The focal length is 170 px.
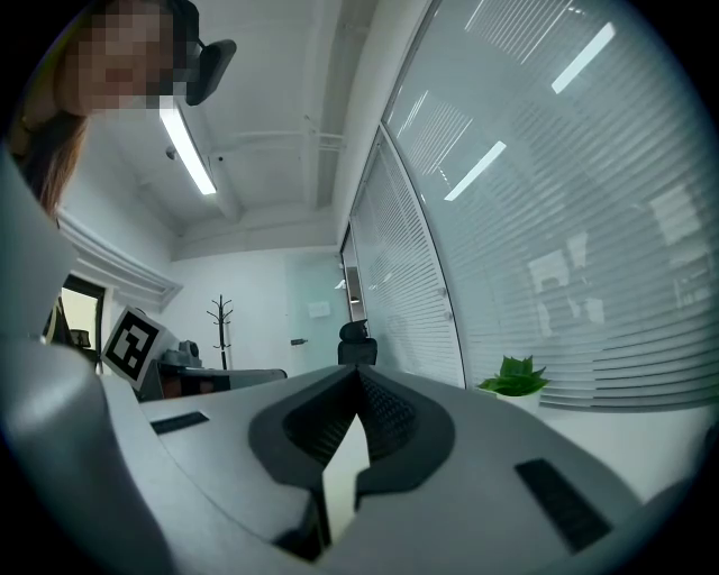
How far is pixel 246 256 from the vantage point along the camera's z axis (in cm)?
236.6

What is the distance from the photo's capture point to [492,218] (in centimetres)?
40.4

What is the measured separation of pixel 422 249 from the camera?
753mm

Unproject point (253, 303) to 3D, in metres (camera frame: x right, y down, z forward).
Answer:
(-1.506, 0.294, 2.130)

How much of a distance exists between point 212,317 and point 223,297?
327 millimetres

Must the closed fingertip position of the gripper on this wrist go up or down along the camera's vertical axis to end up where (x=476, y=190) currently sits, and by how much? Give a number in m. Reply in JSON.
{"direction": "up", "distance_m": 0.344}

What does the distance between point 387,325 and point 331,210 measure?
2588mm

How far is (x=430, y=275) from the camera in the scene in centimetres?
71.8

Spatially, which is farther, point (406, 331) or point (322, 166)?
point (322, 166)

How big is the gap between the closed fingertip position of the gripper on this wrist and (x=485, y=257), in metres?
0.53

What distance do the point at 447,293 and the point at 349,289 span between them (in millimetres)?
1942

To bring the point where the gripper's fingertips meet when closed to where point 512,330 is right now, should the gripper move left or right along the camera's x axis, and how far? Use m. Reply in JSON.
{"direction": "right", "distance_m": 0.432}

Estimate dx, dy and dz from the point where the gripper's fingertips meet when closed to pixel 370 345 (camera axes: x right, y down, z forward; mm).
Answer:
(69, 373, 1005)

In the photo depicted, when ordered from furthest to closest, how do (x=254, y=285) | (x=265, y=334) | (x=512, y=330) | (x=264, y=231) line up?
(x=264, y=231) → (x=254, y=285) → (x=265, y=334) → (x=512, y=330)

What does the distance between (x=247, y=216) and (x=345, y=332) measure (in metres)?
2.87

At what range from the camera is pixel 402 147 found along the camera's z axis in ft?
2.50

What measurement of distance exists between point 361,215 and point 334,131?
4.500 ft

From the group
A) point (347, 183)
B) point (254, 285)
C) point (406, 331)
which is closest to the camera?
point (406, 331)

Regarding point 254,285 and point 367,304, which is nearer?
point 367,304

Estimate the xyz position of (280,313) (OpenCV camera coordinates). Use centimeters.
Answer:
(-110.3, 42.5, 216.6)

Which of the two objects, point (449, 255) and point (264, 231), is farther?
point (264, 231)

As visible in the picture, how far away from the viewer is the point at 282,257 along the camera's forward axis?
2.47 metres

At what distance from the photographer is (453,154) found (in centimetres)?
48.1

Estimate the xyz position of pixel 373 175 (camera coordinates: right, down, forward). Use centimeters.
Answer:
(9.8, -84.8, 121.0)

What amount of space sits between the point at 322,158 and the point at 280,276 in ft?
6.05

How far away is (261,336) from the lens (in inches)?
79.22

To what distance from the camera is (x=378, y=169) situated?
1123 millimetres
